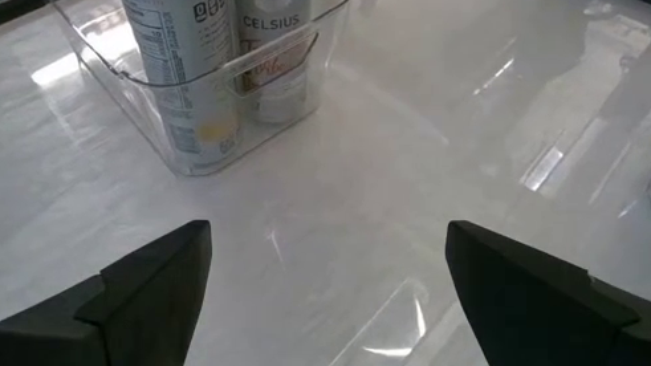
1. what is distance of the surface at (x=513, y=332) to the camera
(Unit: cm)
8.4 centimeters
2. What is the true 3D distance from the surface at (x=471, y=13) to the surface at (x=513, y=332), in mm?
450 millimeters
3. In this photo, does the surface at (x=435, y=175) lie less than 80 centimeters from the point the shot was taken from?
yes
